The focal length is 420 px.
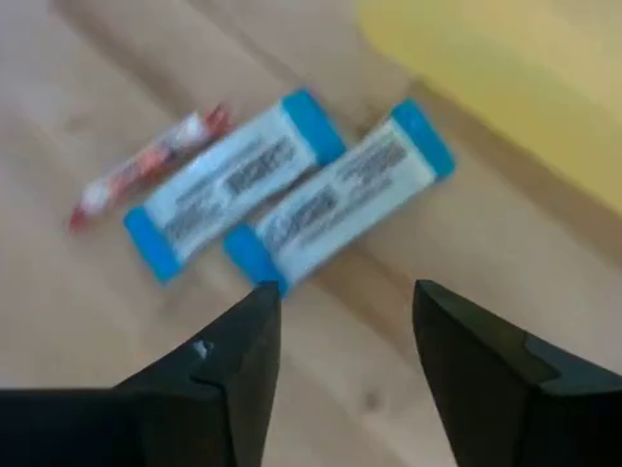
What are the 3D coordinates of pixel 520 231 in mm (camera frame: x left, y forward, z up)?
(-83, 164, 1)

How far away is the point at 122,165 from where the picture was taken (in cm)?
19.0

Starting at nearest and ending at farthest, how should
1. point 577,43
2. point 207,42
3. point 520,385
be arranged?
point 520,385 → point 577,43 → point 207,42

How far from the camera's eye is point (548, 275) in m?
0.163

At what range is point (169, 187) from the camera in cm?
17.6

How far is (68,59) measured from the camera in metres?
0.194

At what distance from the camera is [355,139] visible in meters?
0.174

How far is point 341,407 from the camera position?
0.575ft

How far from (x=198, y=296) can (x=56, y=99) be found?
0.113 m

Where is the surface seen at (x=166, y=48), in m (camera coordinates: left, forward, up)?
(0.064, 0.187, 0.082)

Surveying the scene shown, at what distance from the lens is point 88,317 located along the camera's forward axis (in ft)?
0.632

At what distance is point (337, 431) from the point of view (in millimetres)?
175

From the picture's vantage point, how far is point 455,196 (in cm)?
16.8

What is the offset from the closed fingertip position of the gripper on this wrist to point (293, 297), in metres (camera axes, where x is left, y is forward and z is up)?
(0.020, 0.069, -0.009)

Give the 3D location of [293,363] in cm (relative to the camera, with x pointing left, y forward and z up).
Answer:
(0.7, 17.8, -5.5)

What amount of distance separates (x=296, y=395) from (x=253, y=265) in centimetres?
5.8

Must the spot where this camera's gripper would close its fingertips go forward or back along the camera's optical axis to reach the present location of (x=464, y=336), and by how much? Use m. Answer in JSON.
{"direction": "back", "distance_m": 0.028}

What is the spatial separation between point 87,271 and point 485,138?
0.182 m

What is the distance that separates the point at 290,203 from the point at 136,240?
2.70 inches

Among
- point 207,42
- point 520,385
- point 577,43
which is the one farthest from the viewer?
point 207,42

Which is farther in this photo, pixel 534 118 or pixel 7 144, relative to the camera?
pixel 7 144

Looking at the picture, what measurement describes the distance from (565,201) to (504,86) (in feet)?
0.168

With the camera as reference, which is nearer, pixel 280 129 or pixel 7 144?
pixel 280 129

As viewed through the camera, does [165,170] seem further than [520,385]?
Yes

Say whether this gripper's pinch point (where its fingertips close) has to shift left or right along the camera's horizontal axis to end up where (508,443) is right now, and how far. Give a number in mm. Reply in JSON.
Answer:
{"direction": "right", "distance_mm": 20}

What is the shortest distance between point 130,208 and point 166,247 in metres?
0.029

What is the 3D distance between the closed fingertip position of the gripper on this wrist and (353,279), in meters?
0.066
